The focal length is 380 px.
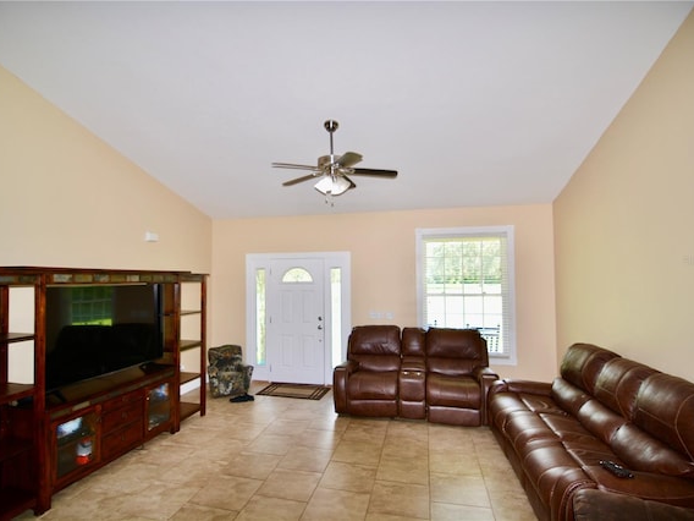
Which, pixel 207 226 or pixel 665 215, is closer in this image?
pixel 665 215

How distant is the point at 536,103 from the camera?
3320 mm

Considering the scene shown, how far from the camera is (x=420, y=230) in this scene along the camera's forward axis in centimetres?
560

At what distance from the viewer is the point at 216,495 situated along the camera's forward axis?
2814mm

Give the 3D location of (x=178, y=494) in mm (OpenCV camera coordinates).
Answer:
(-1271, 1767, 2832)

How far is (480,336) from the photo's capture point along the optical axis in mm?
4775

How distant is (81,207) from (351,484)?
366cm

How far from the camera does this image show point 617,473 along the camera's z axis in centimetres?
210

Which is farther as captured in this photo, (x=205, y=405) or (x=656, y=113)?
(x=205, y=405)

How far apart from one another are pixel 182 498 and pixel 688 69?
458 centimetres

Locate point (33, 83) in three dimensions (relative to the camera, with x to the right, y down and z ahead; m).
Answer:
(-2.73, -1.54, 3.22)

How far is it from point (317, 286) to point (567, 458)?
158 inches

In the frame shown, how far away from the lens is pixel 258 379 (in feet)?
19.8

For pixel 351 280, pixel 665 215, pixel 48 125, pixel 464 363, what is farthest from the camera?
pixel 351 280

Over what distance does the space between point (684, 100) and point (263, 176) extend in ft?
13.0

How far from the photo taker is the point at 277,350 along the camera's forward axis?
19.6 feet

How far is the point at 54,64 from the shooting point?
3012mm

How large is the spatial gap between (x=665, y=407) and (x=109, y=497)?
3795 millimetres

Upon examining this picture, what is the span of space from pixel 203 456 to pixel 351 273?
125 inches

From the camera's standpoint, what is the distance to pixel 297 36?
8.68ft

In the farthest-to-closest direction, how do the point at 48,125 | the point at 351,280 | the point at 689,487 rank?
the point at 351,280 → the point at 48,125 → the point at 689,487

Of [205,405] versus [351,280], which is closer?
[205,405]

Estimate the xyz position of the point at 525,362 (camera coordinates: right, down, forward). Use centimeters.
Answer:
(245, 140, 530)
